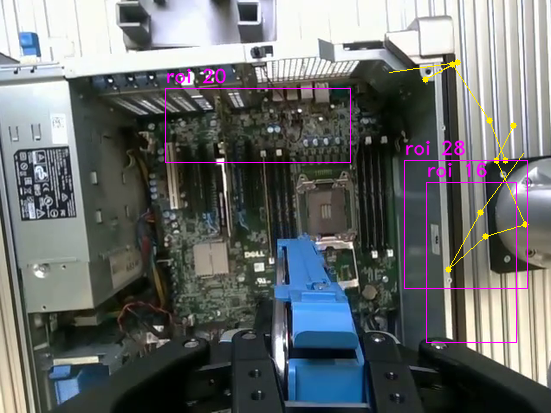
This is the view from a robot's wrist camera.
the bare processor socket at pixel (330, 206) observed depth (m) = 0.457
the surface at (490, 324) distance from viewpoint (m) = 0.495
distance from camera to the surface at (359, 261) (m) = 0.465
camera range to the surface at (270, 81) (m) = 0.409
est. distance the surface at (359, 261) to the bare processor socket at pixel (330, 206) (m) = 0.086
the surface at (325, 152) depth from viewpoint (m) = 0.453
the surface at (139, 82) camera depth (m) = 0.333
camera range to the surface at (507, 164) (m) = 0.476
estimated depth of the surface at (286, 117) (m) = 0.449
